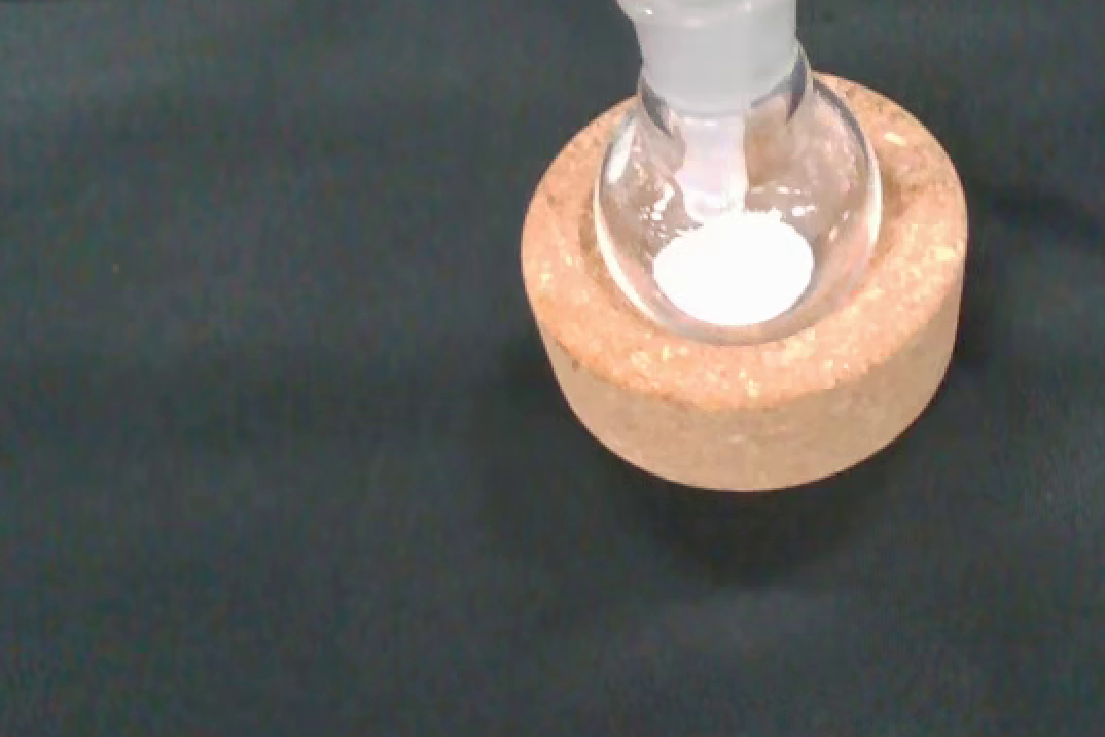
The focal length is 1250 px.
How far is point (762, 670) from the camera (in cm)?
20.2
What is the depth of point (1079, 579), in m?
0.202
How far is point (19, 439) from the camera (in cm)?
25.2
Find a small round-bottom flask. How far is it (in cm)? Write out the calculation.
Pixel: (737, 202)
Endpoints: (606, 156), (857, 127)
Span in pixels = sqrt((857 - 606)^2 + (156 - 127)^2) = 253 px
Real span: about 4.2 cm
Depth = focal length * real span / span in pixels = 1250 * 4.2 / 253 = 20.8 cm
